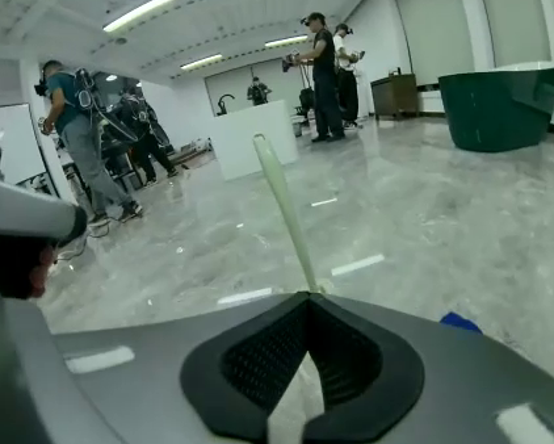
(1) How distant is point <318, 225> from point <341, 65>? (Unit: m) A rough figure will do. Leave out the unit.
Solution: 3.0
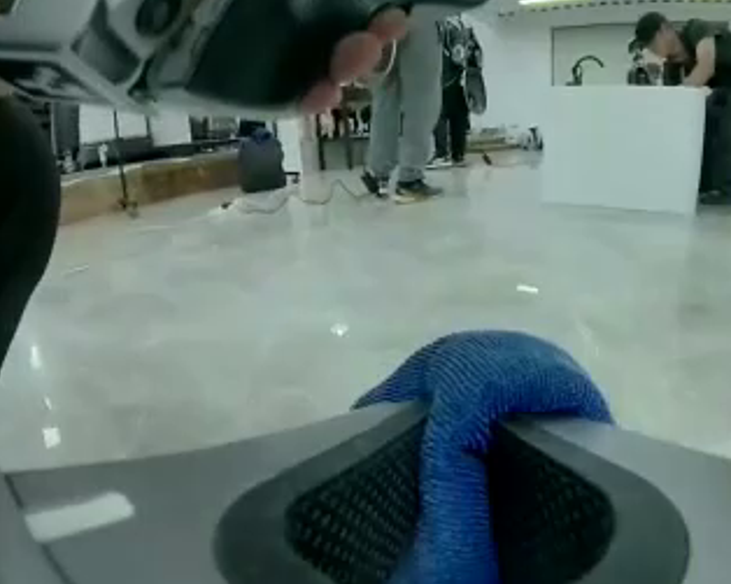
(2) How distant is point <292, 308> from point <196, 236>? (Unit: m) A rough figure will do. Leave out the unit.
Solution: 0.9
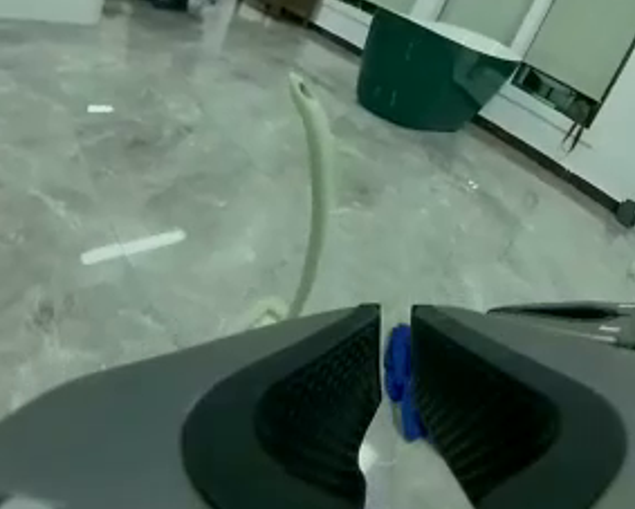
(3) How distant is the cloth at <400, 364> from point <620, 124>? (Unit: m) A rough figure will do. Leave out the unit.
Solution: 2.5
